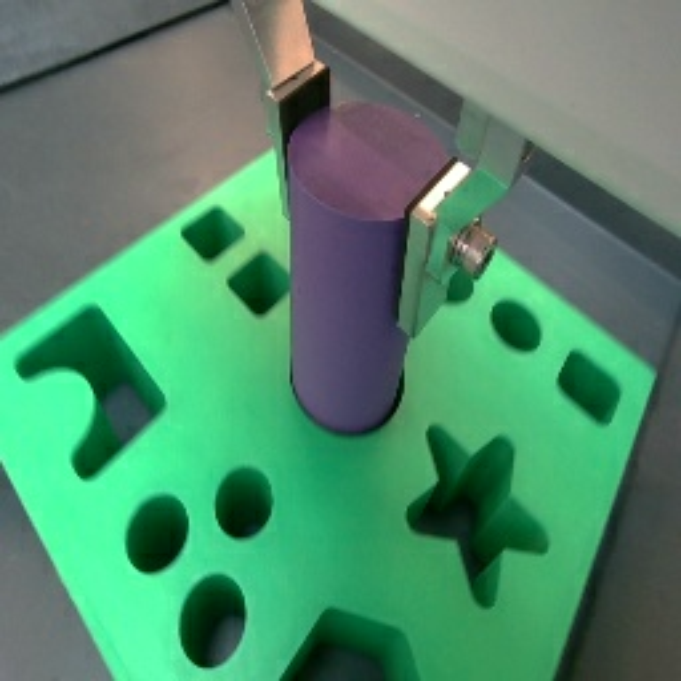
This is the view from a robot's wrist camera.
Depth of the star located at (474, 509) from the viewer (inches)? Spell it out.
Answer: eight inches
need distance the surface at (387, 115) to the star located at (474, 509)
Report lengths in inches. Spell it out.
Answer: six inches
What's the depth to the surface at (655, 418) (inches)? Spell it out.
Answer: nine inches
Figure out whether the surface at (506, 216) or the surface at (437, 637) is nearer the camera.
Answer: the surface at (437, 637)
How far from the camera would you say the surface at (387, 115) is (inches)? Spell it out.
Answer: five inches
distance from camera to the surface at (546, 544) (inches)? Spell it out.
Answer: six inches
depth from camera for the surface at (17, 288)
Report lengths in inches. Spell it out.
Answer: ten inches
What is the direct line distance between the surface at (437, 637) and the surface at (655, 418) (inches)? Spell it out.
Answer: seven inches
